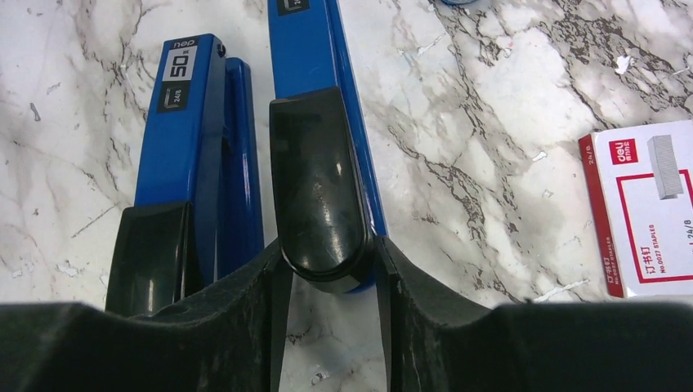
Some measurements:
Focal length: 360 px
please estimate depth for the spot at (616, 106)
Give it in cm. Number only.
15.7
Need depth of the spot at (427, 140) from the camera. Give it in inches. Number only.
6.5
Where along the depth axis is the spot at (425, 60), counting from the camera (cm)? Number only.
17.2
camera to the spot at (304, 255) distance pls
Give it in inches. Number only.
4.0
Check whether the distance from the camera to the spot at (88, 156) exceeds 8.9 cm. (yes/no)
Yes.
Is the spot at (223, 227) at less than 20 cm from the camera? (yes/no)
Yes.
